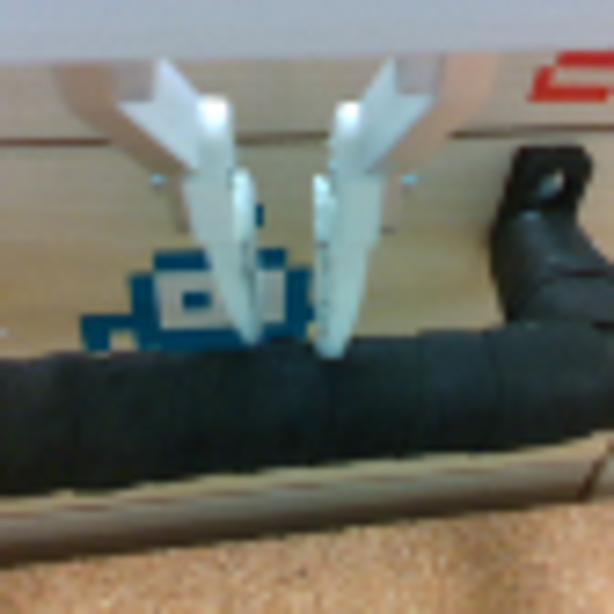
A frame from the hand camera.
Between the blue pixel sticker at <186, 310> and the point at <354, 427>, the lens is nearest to the point at <354, 427>.
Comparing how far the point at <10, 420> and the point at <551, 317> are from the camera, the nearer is the point at <10, 420>.
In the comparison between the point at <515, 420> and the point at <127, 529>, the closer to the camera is the point at <515, 420>.
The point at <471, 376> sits eighteen centimetres from the camera.
